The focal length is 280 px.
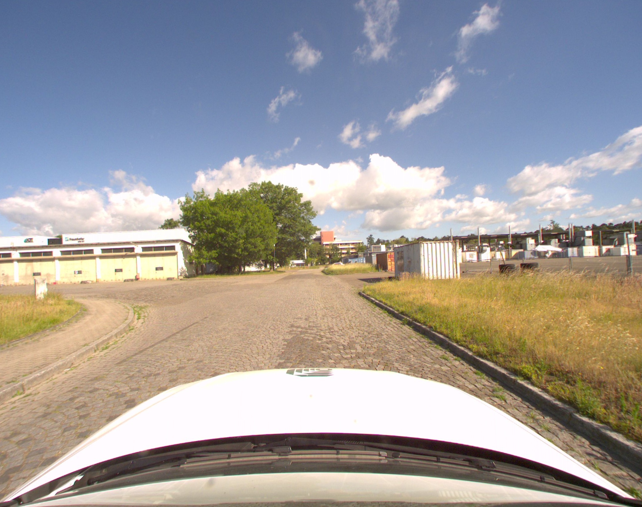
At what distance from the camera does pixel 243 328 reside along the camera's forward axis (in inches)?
269

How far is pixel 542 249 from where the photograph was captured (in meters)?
73.8

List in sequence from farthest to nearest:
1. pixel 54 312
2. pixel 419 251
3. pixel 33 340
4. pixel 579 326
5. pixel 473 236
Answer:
pixel 473 236, pixel 419 251, pixel 54 312, pixel 33 340, pixel 579 326

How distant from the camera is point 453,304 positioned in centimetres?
703

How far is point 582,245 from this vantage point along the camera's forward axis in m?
75.0

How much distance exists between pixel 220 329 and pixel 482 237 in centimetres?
8795

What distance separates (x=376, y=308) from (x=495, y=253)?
3186 inches

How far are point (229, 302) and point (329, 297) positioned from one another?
4527 mm

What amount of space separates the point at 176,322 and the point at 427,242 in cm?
1512

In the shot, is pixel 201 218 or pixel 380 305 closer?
pixel 380 305

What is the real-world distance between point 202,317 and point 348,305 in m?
5.11

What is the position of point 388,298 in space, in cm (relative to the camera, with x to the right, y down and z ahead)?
(239, 160, 1033)

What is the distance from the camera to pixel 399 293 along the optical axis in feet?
35.1

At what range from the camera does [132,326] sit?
8.13m

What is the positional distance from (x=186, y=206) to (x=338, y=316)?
37.5 meters

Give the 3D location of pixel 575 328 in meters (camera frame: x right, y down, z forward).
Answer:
(3.90, 1.15, 4.55)

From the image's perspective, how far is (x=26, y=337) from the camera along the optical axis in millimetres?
5919

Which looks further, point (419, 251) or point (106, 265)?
point (106, 265)

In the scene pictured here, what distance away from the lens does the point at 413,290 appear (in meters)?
11.2

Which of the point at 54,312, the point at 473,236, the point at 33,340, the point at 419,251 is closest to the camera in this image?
the point at 33,340

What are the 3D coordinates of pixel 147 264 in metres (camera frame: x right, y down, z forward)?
(-25.05, 1.54, 39.16)

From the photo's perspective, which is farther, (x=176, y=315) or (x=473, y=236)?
(x=473, y=236)

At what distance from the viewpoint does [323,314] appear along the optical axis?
856 centimetres
